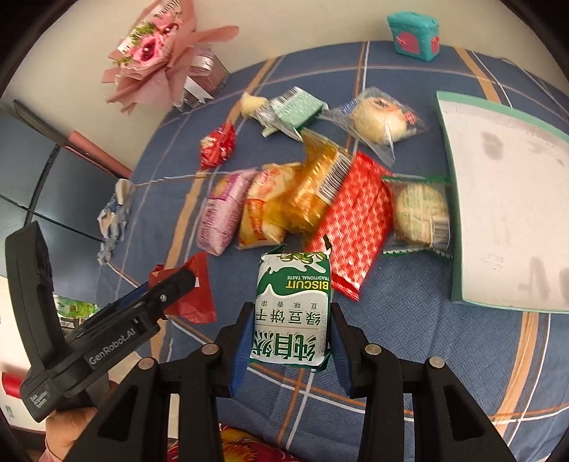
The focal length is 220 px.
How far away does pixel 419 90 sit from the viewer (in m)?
0.20

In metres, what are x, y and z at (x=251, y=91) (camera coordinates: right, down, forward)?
(-0.073, -0.314, 0.345)

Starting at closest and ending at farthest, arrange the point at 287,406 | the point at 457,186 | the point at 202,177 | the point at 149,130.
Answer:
1. the point at 457,186
2. the point at 287,406
3. the point at 202,177
4. the point at 149,130

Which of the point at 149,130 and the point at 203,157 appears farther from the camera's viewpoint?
the point at 149,130

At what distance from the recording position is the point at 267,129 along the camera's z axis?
26.3 centimetres

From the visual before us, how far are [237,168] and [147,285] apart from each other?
192mm

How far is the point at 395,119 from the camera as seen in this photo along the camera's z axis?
0.540 ft

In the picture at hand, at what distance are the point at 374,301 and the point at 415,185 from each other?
102 mm

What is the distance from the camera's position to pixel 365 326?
0.533 feet

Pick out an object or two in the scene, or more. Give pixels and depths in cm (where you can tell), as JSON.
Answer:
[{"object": "small red bag", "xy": [217, 145], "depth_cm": 26.7}, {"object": "yellow bag", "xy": [316, 188], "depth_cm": 17.3}, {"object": "round biscuit pack", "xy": [420, 213], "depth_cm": 14.6}, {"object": "red patterned pack", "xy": [355, 227], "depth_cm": 16.9}, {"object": "bun pack", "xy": [376, 118], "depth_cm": 16.4}, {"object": "flower bouquet", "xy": [156, 57]}]

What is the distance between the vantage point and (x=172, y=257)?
28.8cm

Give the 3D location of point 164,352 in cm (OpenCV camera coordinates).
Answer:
(-17.3, 14.3, 24.5)

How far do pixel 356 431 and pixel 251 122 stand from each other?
41.7 cm

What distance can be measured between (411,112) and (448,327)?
214 millimetres

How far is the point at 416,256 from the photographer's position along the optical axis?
16.1 cm

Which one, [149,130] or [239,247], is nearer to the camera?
[239,247]

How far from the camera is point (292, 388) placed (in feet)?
0.55

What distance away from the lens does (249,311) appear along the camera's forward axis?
0.345 feet
